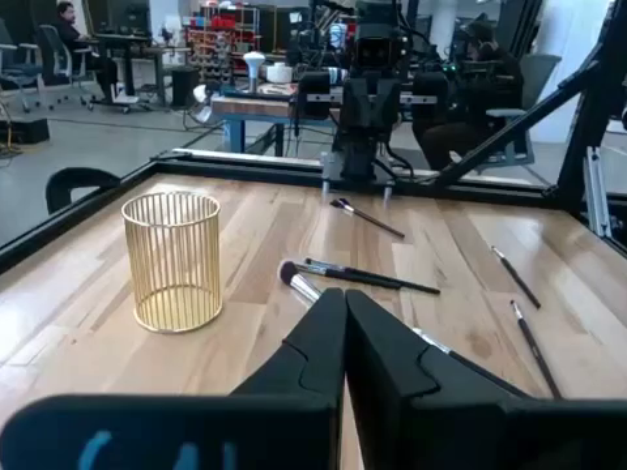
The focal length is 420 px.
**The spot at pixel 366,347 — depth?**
approximately 8.0 cm

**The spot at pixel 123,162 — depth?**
approximately 343.6 cm

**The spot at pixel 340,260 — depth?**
approximately 50.3 cm

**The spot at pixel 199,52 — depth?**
approximately 486.0 cm

